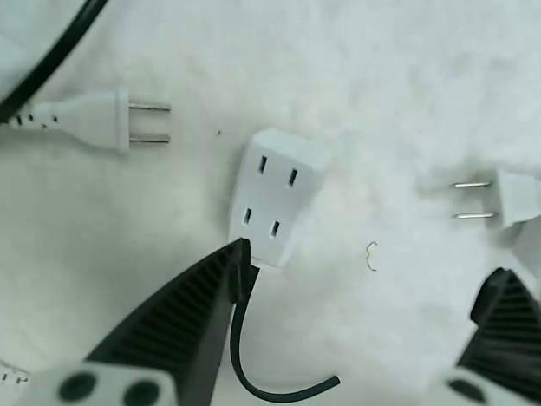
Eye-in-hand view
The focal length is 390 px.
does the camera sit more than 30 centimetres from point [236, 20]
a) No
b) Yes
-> a
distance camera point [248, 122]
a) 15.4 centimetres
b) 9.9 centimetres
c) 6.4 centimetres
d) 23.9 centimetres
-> a
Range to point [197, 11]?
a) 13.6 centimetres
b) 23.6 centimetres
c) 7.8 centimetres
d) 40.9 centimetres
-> a
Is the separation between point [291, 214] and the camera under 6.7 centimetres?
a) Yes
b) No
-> b
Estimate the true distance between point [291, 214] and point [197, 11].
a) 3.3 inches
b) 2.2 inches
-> a
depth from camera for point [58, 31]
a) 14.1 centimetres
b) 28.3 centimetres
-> a
